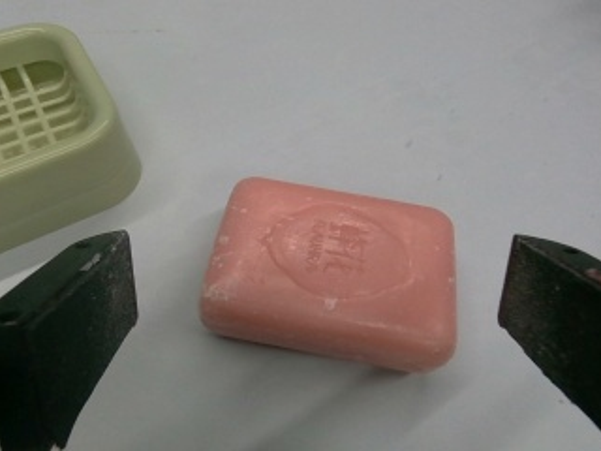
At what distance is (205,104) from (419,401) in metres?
0.16

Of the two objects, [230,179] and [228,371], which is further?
[230,179]

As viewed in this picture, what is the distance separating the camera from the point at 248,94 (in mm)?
202

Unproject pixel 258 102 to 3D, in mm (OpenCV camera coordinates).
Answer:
(-21, -61, 200)

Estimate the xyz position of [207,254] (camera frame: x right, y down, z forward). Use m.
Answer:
(-0.035, 0.011, 0.151)

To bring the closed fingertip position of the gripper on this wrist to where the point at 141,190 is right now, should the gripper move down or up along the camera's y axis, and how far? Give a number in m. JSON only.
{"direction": "up", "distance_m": 0.021}

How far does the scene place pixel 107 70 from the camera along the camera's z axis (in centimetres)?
20.3

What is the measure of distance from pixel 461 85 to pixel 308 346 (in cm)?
17.1

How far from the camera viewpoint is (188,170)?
0.17 m

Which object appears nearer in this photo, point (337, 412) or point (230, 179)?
point (337, 412)

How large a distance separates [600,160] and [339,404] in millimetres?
171

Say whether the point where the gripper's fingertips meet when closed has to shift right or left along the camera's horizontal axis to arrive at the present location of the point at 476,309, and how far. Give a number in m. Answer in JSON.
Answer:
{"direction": "right", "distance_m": 0.060}

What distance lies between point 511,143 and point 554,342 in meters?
0.14

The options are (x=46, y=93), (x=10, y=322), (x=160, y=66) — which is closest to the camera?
(x=10, y=322)

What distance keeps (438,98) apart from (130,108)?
0.507ft

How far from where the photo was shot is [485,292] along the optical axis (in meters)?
0.15

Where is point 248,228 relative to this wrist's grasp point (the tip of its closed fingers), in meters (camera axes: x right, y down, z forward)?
(-0.020, -0.006, 0.014)

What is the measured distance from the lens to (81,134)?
13.6 cm

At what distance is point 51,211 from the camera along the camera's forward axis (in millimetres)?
143

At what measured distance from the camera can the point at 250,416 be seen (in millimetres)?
123

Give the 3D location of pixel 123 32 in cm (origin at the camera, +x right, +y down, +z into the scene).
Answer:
(-10.0, -10.8, 22.1)

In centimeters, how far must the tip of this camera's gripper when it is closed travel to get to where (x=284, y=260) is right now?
1.3

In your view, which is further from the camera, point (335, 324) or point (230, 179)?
point (230, 179)

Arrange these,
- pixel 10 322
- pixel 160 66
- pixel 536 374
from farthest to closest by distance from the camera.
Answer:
pixel 160 66 > pixel 536 374 > pixel 10 322

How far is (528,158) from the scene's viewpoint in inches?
7.70

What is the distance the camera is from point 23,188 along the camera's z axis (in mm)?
131
